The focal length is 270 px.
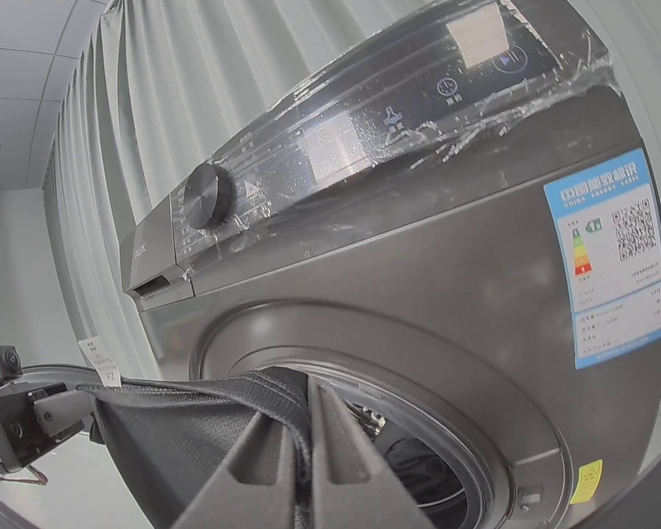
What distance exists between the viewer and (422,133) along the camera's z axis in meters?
0.14

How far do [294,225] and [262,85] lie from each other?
85.8 cm

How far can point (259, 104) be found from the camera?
825mm

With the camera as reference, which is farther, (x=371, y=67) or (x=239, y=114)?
(x=239, y=114)

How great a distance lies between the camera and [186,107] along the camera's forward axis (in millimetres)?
915

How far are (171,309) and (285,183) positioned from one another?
0.849 feet

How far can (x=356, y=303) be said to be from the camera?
196 mm

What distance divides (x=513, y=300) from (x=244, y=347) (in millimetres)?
250

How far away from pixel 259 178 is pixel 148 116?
1.37 m

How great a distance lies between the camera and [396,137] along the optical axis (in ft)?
0.48

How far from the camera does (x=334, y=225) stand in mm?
184

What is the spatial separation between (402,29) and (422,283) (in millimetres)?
166

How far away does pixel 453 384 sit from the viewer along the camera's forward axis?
0.18 metres

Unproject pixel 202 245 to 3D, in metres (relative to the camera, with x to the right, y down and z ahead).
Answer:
(-0.126, -0.018, 0.247)

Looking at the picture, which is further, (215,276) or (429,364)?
(215,276)

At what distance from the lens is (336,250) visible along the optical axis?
0.622ft

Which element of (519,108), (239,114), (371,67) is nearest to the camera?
(519,108)

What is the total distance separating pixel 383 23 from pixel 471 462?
0.89 m

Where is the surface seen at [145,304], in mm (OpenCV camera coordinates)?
(-294, 70, 372)

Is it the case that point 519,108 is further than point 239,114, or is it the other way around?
point 239,114

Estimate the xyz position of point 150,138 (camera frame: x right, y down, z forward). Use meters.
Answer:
(-0.884, -0.614, 1.058)

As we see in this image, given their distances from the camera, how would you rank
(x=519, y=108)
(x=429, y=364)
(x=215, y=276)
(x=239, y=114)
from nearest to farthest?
(x=519, y=108) < (x=429, y=364) < (x=215, y=276) < (x=239, y=114)

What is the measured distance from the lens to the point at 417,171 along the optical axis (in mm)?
151
